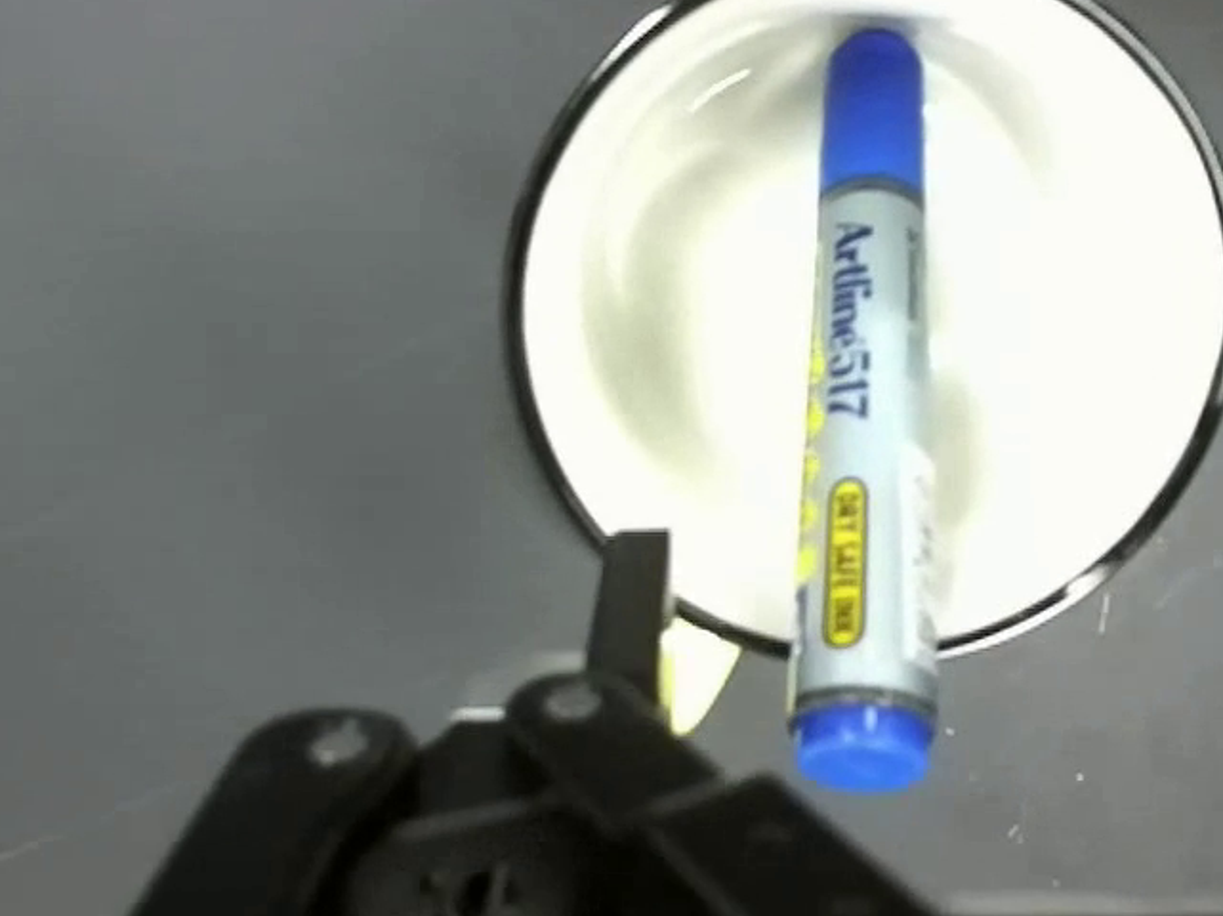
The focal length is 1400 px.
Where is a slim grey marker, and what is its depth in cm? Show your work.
Pixel: (870, 401)
Edge pixels: (810, 408), (926, 411)
Size in pixels = √((926 − 810)² + (411 − 408)²) = 116 px
Real size ≈ 1.5 cm
Depth = focal length × real size / size in pixels = 1400 × 1.5 / 116 = 18.1 cm
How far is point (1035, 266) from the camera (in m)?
0.186
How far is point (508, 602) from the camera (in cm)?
28.1
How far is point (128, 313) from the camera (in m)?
0.263
